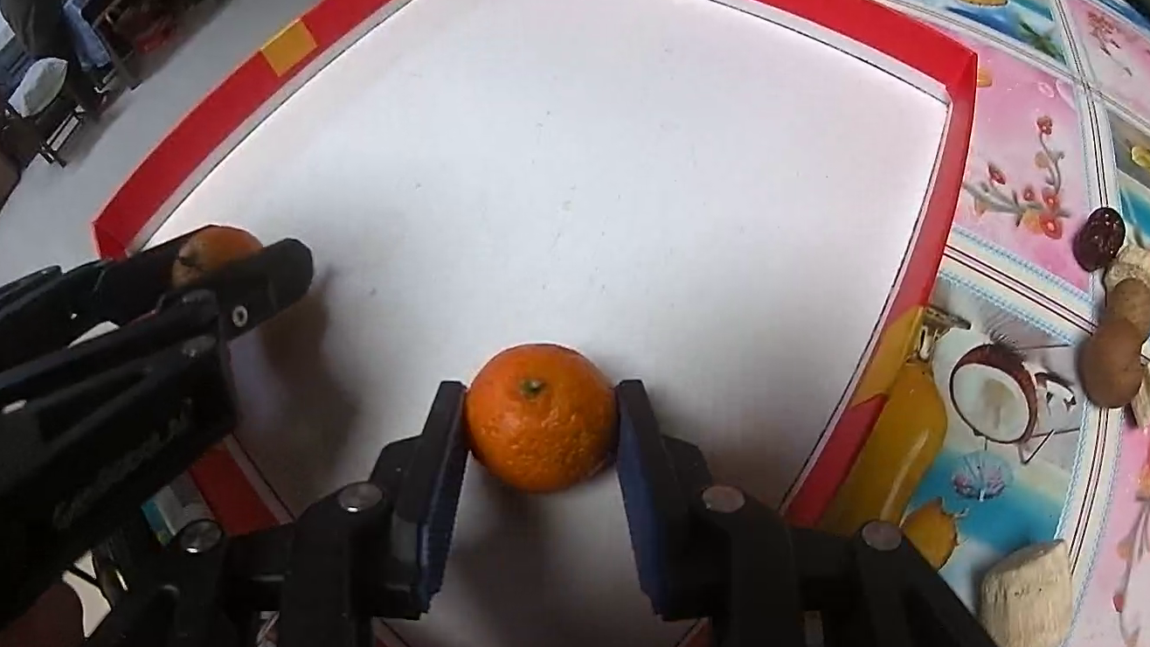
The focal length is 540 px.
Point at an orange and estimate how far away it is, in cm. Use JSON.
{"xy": [540, 412], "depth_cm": 9.9}
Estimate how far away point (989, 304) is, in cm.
12.0
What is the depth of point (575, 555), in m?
0.111
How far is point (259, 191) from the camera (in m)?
0.197
